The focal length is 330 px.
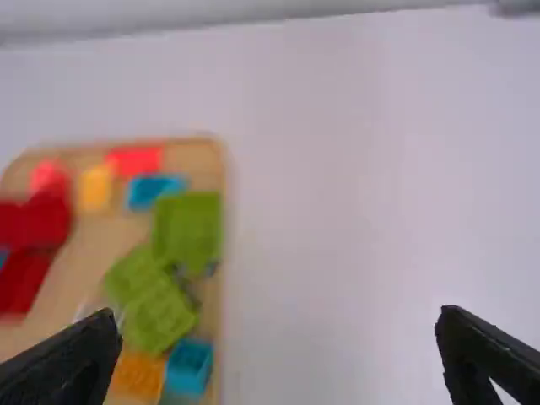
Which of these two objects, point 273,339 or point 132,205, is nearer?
point 273,339

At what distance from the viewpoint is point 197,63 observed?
0.429 meters

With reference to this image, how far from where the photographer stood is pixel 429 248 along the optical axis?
12.22 inches

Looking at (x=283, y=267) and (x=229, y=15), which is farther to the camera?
(x=229, y=15)

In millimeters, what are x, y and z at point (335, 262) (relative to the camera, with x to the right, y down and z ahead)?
(55, 55, 315)

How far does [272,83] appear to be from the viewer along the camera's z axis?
40.4cm

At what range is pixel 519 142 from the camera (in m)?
0.339

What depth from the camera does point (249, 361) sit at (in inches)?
11.49

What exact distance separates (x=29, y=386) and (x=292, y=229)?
0.277m

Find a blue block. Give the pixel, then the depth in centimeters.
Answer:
(190, 368), 27.2 centimeters

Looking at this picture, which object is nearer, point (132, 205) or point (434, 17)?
point (132, 205)

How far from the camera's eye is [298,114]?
1.255ft

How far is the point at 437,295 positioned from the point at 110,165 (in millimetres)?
362

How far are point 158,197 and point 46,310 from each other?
0.539 ft

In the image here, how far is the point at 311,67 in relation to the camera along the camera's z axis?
15.97 inches

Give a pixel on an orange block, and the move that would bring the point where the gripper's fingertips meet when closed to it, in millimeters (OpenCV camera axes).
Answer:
(137, 375), offset (-118, 107, 178)

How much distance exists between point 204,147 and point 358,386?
11.20 inches

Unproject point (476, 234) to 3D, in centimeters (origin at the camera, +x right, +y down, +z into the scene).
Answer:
(18.9, 2.7, 31.0)

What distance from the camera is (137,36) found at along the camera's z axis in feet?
1.518
